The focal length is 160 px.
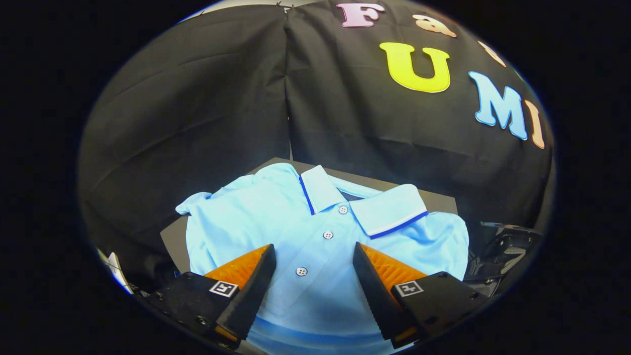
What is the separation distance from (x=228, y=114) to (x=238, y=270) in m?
0.730

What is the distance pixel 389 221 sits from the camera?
0.136 metres

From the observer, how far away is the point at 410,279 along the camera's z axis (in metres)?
0.069

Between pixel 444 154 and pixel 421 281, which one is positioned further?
pixel 444 154

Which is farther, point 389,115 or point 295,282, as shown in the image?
point 389,115

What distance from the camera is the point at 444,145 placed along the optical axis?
1.775 feet

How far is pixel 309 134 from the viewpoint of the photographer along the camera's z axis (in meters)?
0.848

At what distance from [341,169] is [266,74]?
0.711 metres

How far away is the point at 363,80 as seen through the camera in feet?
1.985

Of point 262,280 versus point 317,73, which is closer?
point 262,280

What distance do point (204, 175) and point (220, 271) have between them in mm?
685

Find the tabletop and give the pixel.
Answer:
(174,237)

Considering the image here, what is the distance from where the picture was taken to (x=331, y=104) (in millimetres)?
725

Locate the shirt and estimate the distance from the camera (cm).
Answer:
(314, 233), 14.8 cm

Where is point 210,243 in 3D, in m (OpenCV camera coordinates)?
(-0.108, 0.076, 0.129)

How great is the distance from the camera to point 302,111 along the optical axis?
792 mm

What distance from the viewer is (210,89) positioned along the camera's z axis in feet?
1.613

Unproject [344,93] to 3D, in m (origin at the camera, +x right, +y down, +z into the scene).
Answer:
(0.132, -0.458, 0.678)

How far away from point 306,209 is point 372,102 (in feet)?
2.257
